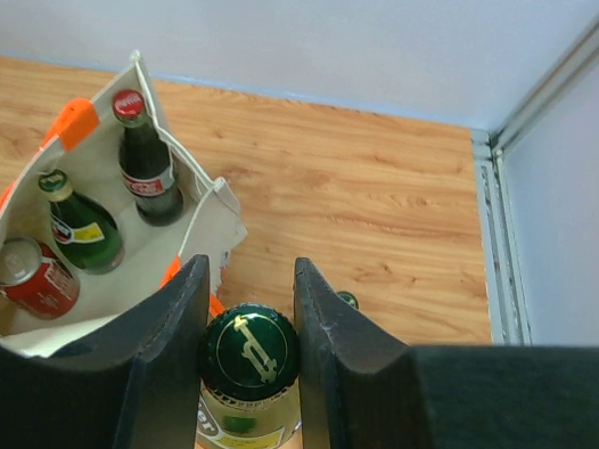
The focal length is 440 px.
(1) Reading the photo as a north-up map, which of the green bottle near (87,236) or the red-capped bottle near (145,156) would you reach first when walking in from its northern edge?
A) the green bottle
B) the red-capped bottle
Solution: B
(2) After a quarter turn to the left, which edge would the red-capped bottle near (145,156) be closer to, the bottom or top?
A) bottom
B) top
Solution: A
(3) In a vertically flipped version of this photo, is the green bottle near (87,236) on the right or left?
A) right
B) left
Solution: B
